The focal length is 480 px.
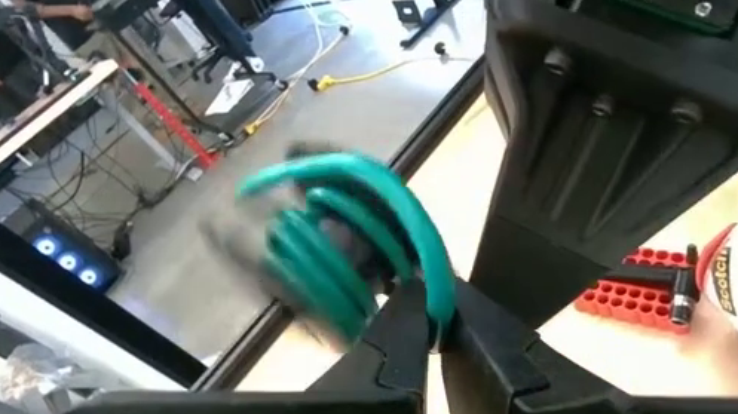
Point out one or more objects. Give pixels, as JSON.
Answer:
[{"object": "green cord", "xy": [322, 266]}]

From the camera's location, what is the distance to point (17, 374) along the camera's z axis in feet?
4.37

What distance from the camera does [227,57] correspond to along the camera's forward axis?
12.097 ft

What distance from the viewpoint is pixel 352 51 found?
10.379ft

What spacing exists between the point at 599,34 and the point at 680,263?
0.783ft

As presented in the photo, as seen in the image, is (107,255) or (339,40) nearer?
(107,255)

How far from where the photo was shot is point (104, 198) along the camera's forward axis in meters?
3.07

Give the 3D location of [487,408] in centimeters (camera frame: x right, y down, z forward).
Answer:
(1.7, 2.9, 6.7)

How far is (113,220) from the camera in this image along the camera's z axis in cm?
309.2

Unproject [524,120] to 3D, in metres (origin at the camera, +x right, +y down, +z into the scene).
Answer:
(0.033, -0.018, 0.102)

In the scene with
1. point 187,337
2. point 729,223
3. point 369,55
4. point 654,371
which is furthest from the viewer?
point 369,55

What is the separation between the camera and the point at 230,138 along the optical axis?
3083mm

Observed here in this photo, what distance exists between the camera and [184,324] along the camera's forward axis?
1977mm

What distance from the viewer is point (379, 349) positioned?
6.9 cm

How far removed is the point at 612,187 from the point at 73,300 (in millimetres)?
1416

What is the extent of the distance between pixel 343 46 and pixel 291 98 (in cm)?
54.1

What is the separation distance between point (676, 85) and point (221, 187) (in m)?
2.79

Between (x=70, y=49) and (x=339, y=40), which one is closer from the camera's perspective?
(x=70, y=49)
